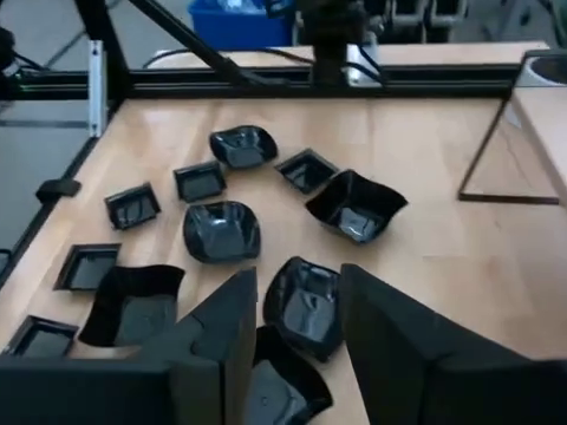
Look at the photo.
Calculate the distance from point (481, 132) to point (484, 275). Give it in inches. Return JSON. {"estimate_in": 9.7}
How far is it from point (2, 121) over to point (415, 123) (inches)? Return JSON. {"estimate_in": 107.1}
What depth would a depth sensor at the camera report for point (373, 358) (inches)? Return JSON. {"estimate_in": 3.2}
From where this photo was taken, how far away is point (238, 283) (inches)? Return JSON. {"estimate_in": 3.5}
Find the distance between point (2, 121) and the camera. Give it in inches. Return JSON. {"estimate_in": 92.3}
